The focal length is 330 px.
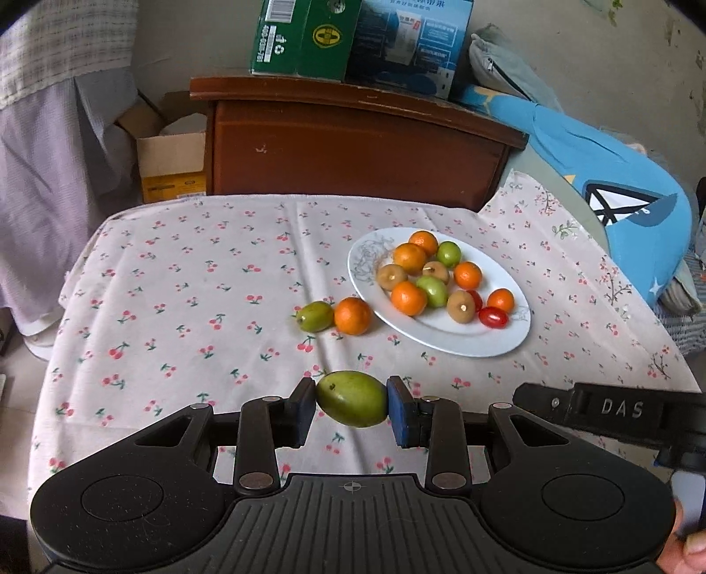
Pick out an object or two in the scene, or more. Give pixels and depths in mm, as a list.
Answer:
- tablecloth (185, 309): 258 mm
- small green fruit (314, 316): 261 mm
- brown wooden cabinet (353, 146): 408 mm
- green carton (300, 37): 282 mm
- orange (351, 316): 263 mm
- white plate (446, 342): 272 mm

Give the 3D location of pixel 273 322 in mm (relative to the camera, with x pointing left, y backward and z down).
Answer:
(67, -269, 14)

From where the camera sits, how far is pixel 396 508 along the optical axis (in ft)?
0.175

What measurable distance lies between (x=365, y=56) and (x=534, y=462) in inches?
27.57

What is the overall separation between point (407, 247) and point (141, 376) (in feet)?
0.895

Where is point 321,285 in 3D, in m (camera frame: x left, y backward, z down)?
(0.032, -0.314, -0.019)

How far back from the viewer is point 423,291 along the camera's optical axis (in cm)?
29.2

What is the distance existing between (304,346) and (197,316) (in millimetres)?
96

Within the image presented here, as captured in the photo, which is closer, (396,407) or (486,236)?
(396,407)

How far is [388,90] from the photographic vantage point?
0.377m

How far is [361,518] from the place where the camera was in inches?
2.00

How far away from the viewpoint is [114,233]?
31.2cm

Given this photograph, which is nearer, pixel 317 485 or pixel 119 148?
pixel 317 485

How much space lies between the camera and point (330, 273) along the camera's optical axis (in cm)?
32.9

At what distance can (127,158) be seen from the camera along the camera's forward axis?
1.367 ft

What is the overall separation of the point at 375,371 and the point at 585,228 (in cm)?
34.4

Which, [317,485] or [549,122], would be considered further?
[549,122]

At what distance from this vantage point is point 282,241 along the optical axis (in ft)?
1.176
